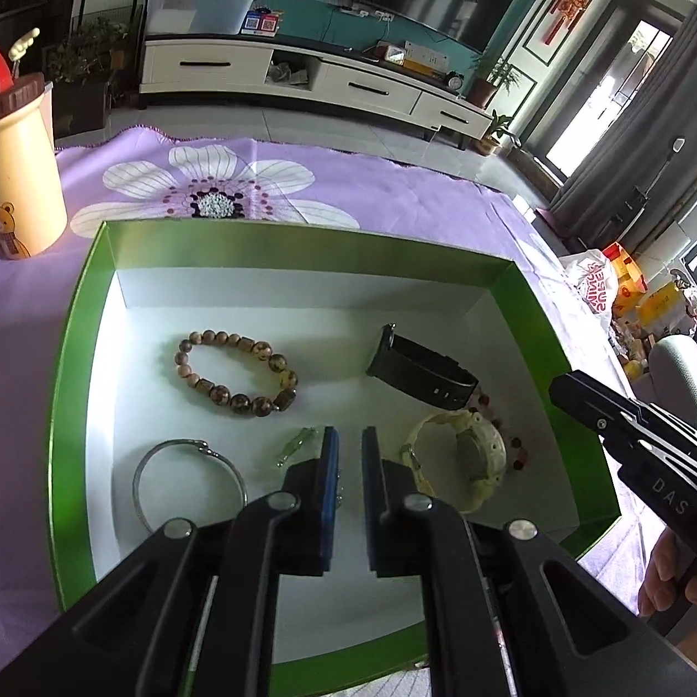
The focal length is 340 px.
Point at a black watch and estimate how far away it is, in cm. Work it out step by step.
Location: (425, 374)
Opposite edges: (377, 348), (471, 394)
Size in the image = √((471 − 377)² + (394 − 348)²) = 105 px
Actual size ≈ 6.3 cm
Depth = focal length × actual size ÷ size in the image = 340 × 6.3 ÷ 105 = 20.4 cm
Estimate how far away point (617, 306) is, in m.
1.13
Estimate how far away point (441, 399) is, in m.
0.19
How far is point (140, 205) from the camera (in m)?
0.23
